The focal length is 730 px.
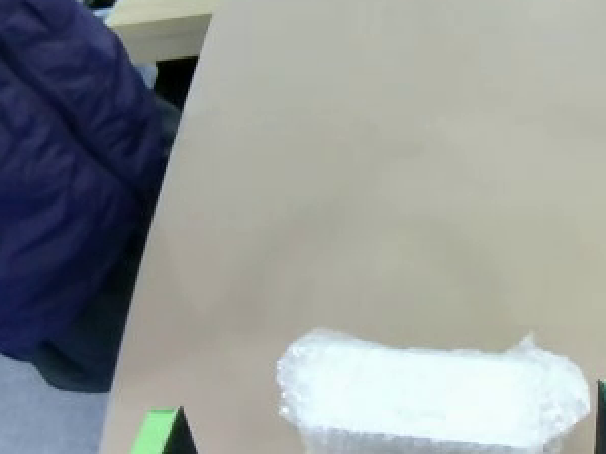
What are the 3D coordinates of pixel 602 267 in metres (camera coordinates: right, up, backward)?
(0.208, -0.029, -0.480)

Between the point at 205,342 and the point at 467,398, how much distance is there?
215 mm

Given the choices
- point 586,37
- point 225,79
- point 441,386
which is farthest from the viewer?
point 225,79

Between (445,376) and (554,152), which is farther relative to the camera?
(554,152)

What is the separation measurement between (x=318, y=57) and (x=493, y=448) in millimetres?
386

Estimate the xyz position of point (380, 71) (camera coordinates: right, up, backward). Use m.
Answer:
(0.065, 0.132, -0.611)

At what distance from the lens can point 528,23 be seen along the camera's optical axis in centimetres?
60.0

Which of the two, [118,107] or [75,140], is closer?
[75,140]

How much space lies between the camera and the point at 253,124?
0.62 metres

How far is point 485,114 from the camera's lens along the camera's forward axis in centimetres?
56.5

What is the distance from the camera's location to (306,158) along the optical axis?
1.918ft

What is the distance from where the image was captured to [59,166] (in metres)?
0.63

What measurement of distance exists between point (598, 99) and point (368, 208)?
205 millimetres

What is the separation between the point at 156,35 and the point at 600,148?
1.42 m

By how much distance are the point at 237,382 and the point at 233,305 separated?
0.06m

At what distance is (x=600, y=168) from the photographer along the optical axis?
20.37 inches

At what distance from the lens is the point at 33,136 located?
23.57 inches

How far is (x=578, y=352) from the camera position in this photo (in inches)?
18.01

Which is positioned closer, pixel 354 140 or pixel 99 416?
pixel 354 140

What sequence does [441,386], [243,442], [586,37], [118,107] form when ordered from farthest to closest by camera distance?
[118,107] > [586,37] > [243,442] > [441,386]

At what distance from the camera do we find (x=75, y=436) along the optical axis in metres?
1.58

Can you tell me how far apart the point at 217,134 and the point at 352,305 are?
0.20 m

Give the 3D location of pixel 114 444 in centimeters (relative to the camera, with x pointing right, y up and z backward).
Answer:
(-13.9, -15.7, -50.6)
